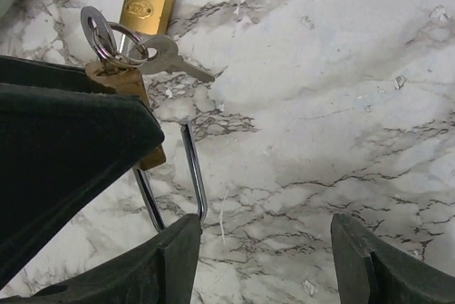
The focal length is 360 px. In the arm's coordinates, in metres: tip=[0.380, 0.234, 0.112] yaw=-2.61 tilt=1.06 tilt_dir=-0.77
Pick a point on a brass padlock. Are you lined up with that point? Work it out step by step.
Brass padlock: pixel (146, 12)
Spot straight below the gripper: (331, 220)
Offset right in the image ≈ -0.145 m
Offset up in the image ≈ 0.170 m
Image right, in the arm's axes = (cos(yaw), sin(yaw)) = (cos(-2.61), sin(-2.61)) = (-0.862, -0.507)
Image up, in the arm's axes = (-sin(yaw), cos(yaw)) = (0.507, -0.862)
Move = offset right * image right + offset up * image up = -0.145 * (-0.862, -0.507) + 0.170 * (0.507, -0.862) = (0.211, -0.073) m
New position = tip + move = (0.380, 0.234) + (0.211, -0.073) = (0.591, 0.161) m
Distance to move = sqrt(0.211^2 + (-0.073)^2) = 0.223 m
Lined up (within 0.02 m)? 0.223 >= 0.02, so no
